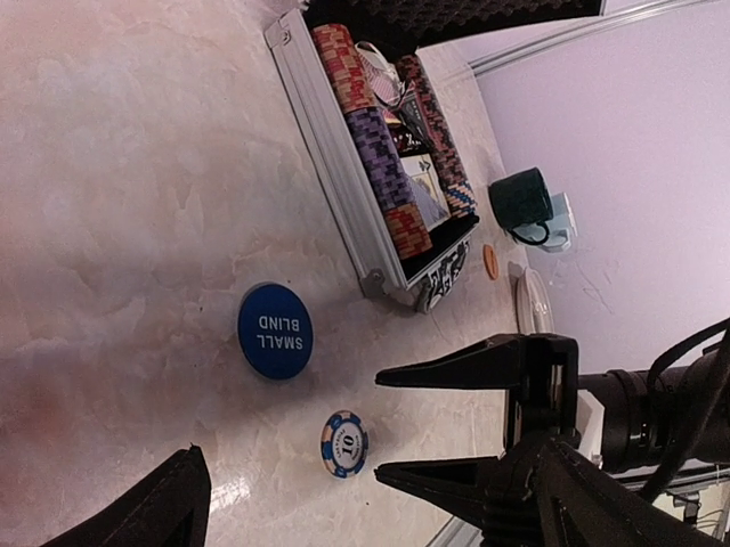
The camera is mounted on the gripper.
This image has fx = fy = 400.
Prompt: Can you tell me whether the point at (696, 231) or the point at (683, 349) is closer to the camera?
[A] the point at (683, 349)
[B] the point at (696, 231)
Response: [A] the point at (683, 349)

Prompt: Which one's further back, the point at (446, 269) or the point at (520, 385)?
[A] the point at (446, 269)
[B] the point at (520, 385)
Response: [A] the point at (446, 269)

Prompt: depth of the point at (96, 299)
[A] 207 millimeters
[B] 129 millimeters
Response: [B] 129 millimeters

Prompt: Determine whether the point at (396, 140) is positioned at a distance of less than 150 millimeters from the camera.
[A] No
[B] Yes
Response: [A] No

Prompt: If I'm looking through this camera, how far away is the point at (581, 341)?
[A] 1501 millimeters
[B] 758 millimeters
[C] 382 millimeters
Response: [B] 758 millimeters

